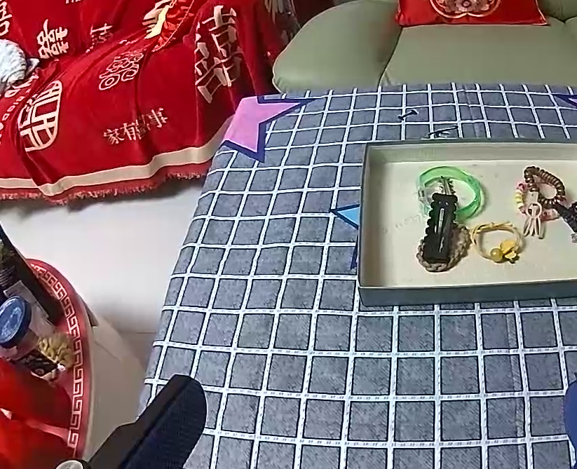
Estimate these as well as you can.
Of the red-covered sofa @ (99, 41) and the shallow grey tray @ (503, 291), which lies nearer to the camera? shallow grey tray
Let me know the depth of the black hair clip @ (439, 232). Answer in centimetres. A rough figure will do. 42
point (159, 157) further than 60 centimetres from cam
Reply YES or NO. YES
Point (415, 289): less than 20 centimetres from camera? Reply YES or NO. NO
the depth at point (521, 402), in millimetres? 306
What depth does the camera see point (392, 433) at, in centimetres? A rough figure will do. 32
